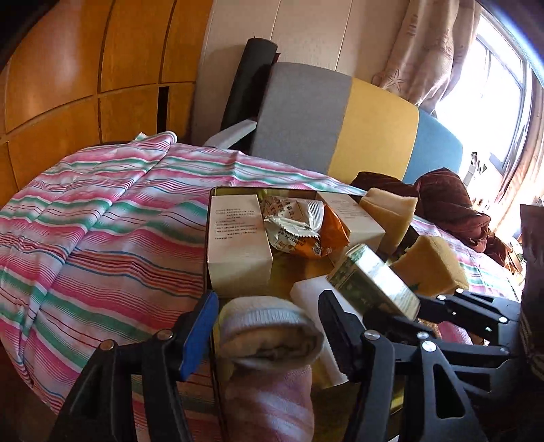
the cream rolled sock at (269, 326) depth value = 100 mm.
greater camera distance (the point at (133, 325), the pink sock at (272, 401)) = The point at (133, 325).
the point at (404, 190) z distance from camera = 496 mm.
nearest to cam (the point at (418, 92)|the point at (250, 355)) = The point at (250, 355).
